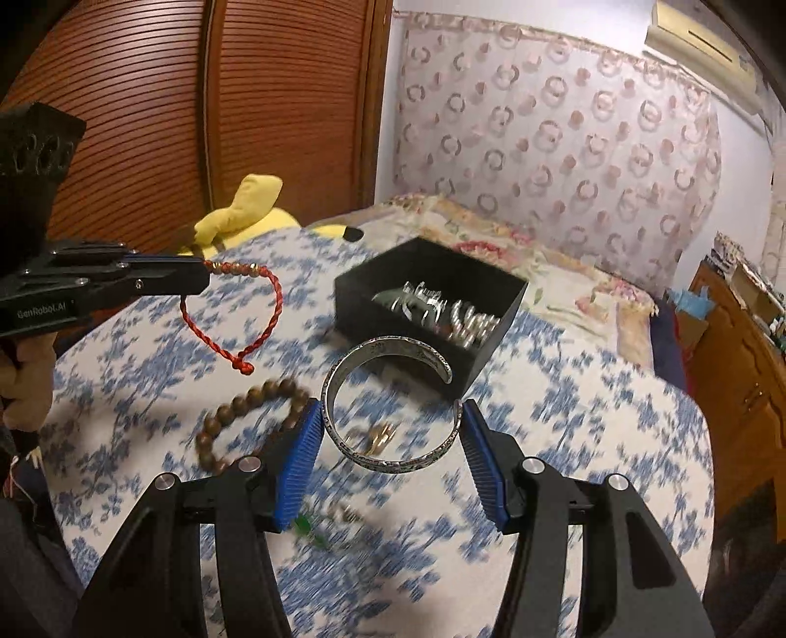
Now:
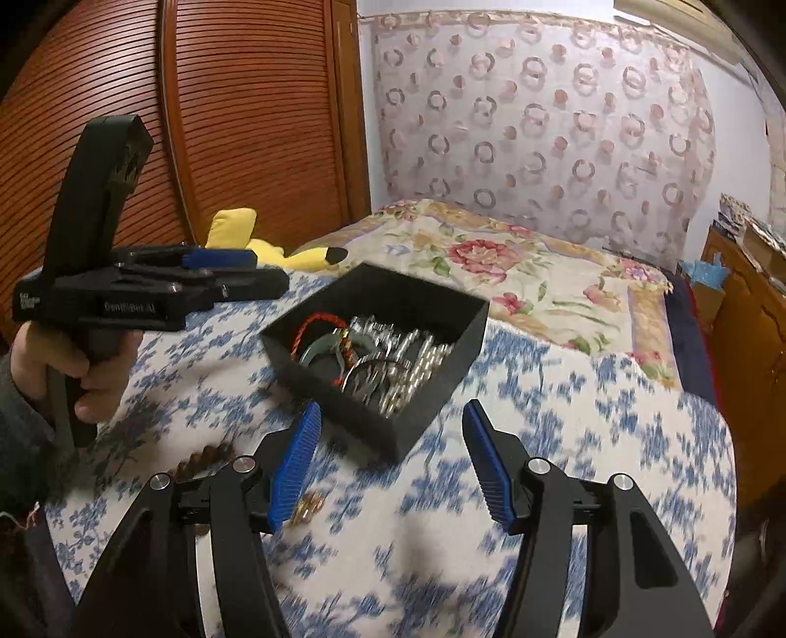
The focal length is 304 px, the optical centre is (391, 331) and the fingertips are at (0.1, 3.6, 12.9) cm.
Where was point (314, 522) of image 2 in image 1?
[386, 452]
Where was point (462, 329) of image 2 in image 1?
[507, 301]
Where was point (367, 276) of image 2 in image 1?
[421, 247]
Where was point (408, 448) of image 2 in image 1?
[464, 391]
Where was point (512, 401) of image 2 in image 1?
[539, 366]
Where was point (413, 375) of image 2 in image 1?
[463, 333]
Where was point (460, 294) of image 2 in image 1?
[505, 273]
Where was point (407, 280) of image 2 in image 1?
[456, 256]
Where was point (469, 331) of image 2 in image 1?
[513, 304]
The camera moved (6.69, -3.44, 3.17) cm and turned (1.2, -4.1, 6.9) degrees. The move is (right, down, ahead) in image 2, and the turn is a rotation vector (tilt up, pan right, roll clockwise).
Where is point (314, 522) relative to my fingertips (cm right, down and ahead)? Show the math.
In image 1: (386, 452)
Lens distortion: too large to triangulate
Estimated depth ≈ 15.6 cm
Right of the camera ≈ -4.8 cm
Down from the camera ≈ 11.9 cm
Offset = (right, down, depth) − fingertips = (-4.8, 11.9, 15.6) − (0.1, 3.6, 12.9) = (-4.9, 8.3, 2.7) cm
Would closing now pinch that exact spot? no
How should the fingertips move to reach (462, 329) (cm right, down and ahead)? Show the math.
In image 1: (507, 301)
Lens distortion: too large to triangulate
Estimated depth ≈ 24.6 cm
Right of the camera = (x − centre x) × depth / focal length = (462 − 391) × 24.6 / 304 = 5.7 cm
Down from the camera = (y − centre y) × depth / focal length = (329 − 331) × 24.6 / 304 = -0.2 cm
Offset = (right, down, depth) − fingertips = (5.7, -0.2, 24.6) − (0.1, 3.6, 12.9) = (5.6, -3.8, 11.7) cm
Would closing now pinch that exact spot? no
